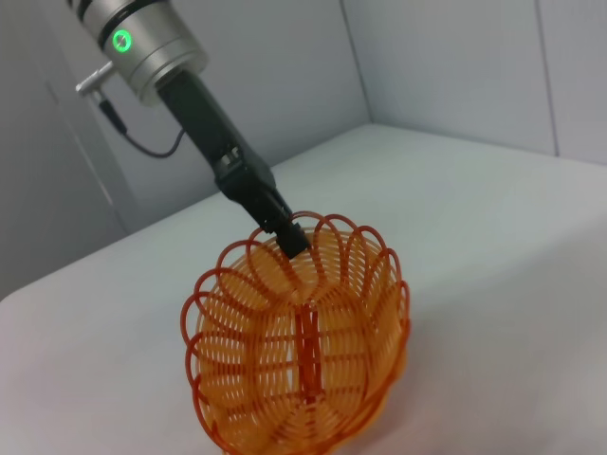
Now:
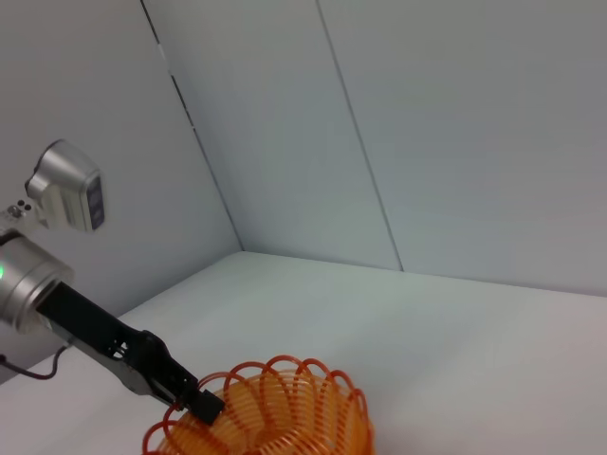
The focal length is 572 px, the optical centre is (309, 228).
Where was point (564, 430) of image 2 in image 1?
out of view
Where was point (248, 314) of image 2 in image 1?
[378, 187]
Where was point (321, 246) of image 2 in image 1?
[460, 123]
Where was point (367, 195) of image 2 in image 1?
[528, 66]
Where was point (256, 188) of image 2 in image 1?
[395, 53]
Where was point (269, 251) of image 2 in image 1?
[400, 125]
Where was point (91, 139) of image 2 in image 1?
out of view
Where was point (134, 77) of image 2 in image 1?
out of view
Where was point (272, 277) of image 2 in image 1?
[403, 152]
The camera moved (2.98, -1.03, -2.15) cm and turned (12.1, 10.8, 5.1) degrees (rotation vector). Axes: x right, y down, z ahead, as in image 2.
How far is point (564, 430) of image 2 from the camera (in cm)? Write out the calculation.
Same point in image 1: out of view, so can't triangulate
Depth ≈ 36.5 cm
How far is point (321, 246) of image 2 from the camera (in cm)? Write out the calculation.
Same point in image 1: (460, 123)
Lens distortion: small
Without the rotation = (460, 123) rotated by (-12.1, -10.8, -5.1) degrees = (343, 239)
Disparity in x = 343 − 321 = 22 px
Pixels from centre = 343 − 309 = 34 px
Depth = (focal length × move right − pixels from centre × move ahead) / disparity = (572 × 2.98 − 34 × (-2.15)) / 22 = (1704.56 − (-73.1)) / 22 = 1777.66 / 22 = 80.8 cm
